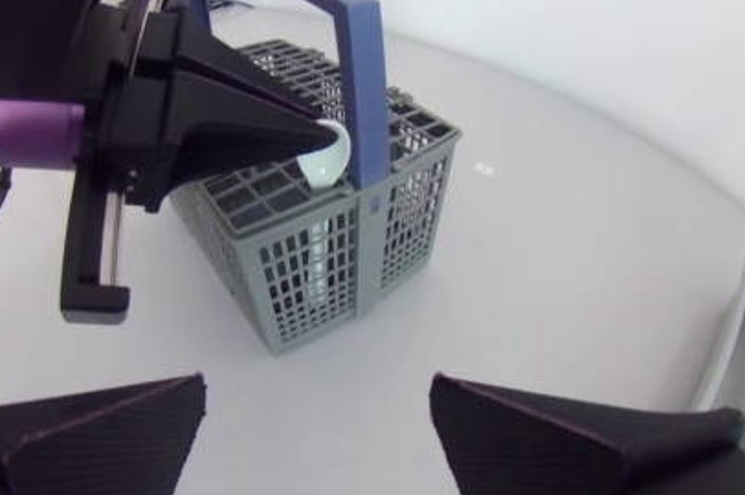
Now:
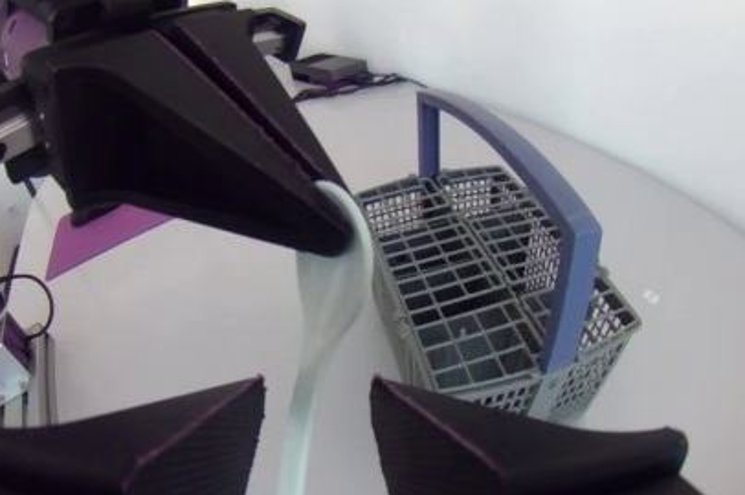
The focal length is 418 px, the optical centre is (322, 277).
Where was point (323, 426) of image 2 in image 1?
[117, 339]
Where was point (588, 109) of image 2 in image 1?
[416, 4]
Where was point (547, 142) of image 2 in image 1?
hidden
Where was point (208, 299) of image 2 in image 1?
[16, 236]
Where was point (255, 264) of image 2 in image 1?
[60, 193]
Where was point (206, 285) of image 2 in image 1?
[15, 222]
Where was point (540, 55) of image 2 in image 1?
out of view
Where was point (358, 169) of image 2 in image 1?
hidden
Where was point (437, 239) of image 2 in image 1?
hidden
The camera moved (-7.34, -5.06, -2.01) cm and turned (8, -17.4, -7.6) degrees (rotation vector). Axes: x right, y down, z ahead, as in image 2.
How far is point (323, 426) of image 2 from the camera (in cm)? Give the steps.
Match in image 1: (117, 339)
Lens distortion: too large to triangulate
Depth ≈ 33.7 cm
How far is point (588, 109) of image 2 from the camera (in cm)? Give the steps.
Match in image 1: (416, 4)
Lens distortion: too large to triangulate
Depth ≈ 56.9 cm
